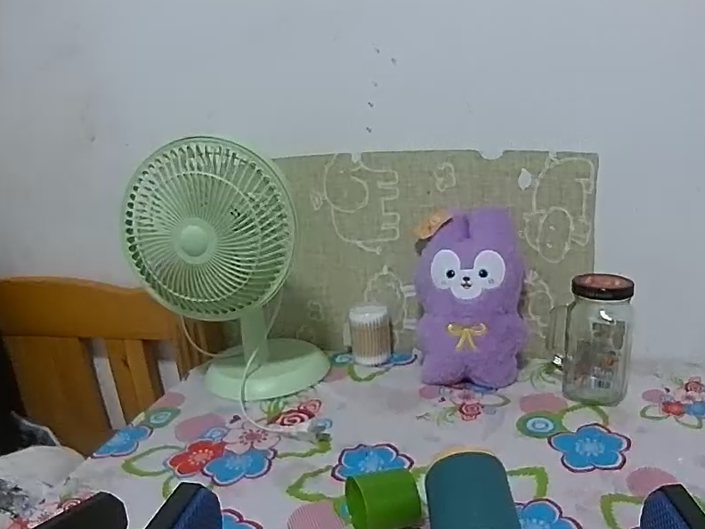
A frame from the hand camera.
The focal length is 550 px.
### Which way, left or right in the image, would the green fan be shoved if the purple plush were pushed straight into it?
left

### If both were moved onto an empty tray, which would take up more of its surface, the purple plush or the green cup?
the purple plush

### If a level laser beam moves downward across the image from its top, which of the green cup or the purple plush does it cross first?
the purple plush

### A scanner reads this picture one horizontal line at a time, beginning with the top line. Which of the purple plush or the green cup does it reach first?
the purple plush

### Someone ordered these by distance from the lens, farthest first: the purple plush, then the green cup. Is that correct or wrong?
correct

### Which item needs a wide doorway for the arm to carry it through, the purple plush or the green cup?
the purple plush

